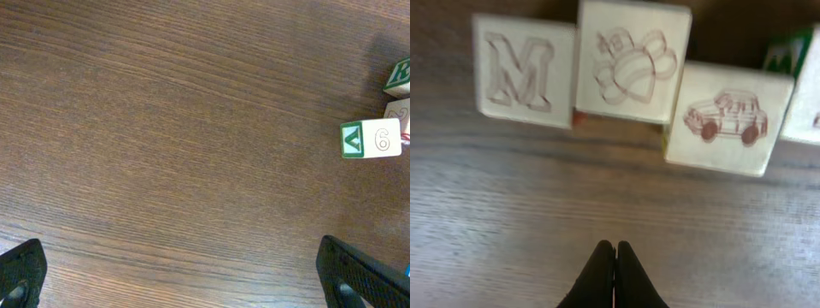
Which way is the cube at (371, 139) from the fingertips, left or right, and how far? Round it.
Answer: Right 15 cm
